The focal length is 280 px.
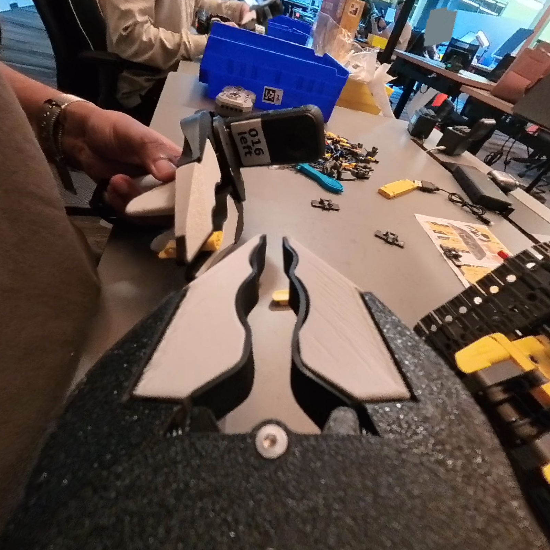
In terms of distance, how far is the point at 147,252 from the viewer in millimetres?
242

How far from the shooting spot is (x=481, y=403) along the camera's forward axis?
14.1cm

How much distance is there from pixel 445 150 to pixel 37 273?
0.80 meters

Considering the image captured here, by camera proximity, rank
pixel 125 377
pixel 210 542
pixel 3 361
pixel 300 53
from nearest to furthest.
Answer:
pixel 210 542, pixel 125 377, pixel 3 361, pixel 300 53

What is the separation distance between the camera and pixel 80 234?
0.719ft

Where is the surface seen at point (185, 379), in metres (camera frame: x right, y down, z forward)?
(-0.022, 0.025, 0.068)

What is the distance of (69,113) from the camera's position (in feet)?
0.73

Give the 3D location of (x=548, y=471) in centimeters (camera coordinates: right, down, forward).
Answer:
(11.1, 7.9, 11.5)

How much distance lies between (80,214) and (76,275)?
22.5 centimetres

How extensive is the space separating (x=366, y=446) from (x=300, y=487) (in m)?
0.01

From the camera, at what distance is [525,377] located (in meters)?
0.14

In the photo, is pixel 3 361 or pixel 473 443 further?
pixel 3 361

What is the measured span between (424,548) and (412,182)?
0.51 meters

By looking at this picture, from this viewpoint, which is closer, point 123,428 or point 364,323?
point 123,428

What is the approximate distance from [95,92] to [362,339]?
4.284 ft

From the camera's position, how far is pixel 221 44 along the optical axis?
479 millimetres

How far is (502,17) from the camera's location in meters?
4.77

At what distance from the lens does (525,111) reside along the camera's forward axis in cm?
35.2

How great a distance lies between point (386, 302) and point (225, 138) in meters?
0.21

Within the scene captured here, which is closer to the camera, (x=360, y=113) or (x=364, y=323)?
(x=364, y=323)

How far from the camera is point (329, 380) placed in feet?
0.22

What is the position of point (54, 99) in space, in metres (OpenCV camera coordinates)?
(-0.183, -0.146, 0.226)

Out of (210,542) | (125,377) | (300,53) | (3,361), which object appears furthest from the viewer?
(300,53)
